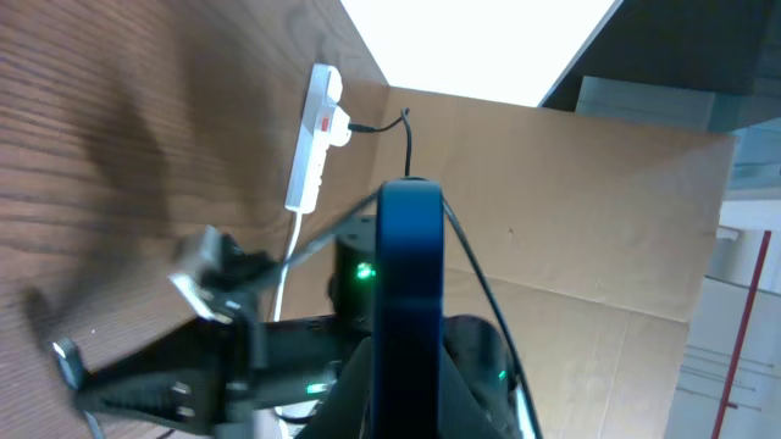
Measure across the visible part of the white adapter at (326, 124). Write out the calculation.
Real span: about 20.3 cm
Opposite edges: (309, 212), (337, 71)
Apparent span = sqrt((337 - 309)^2 + (212 - 71)^2) = 144 px
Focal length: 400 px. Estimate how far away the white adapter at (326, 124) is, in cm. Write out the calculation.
Depth = focal length * real span / apparent span = 400 * 20.3 / 144 = 56.4 cm
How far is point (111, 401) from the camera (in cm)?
23.5
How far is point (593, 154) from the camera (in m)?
0.865
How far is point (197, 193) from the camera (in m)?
0.359
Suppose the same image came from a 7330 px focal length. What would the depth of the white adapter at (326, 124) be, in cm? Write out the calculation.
Depth = focal length * real span / apparent span = 7330 * 20.3 / 144 = 1033.3 cm
